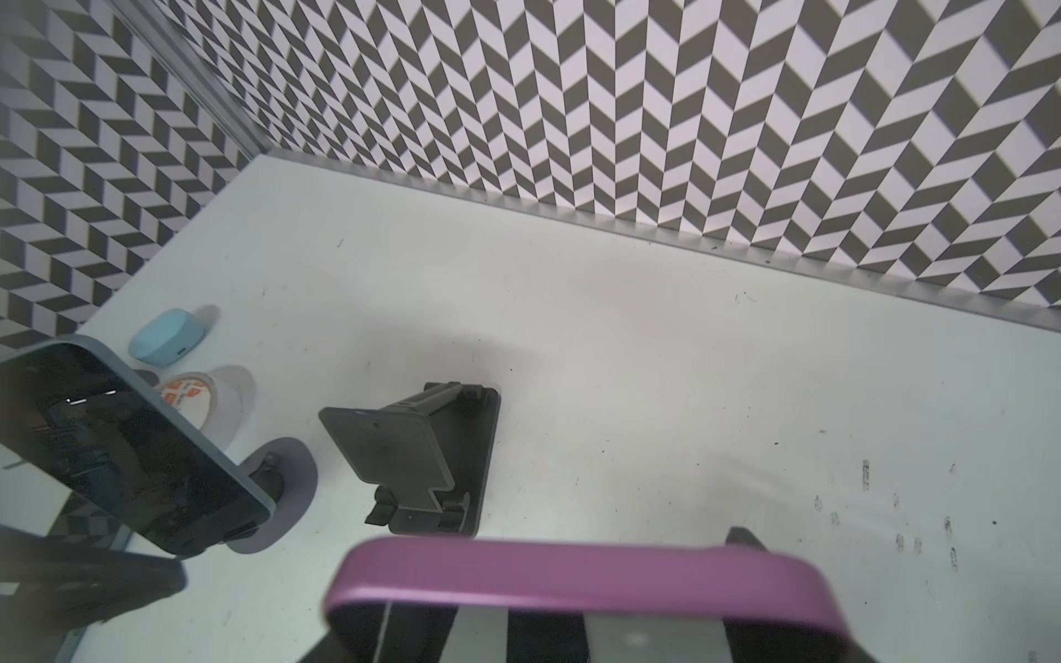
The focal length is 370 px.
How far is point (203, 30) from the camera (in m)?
0.424
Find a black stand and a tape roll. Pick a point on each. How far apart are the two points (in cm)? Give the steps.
Black stand: at (418, 447), depth ~ 21.7 cm
Tape roll: at (200, 396), depth ~ 33.8 cm
Difference across the image ~ 24.9 cm
Depth difference = 33.8 - 21.7 = 12.1 cm
Total distance = sqrt(difference across the image**2 + depth difference**2) = sqrt(24.9**2 + 12.1**2) = 27.7 cm
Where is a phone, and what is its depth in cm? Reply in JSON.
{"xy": [127, 475], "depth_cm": 21.7}
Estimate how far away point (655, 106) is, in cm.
30.4
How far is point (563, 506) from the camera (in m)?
0.279
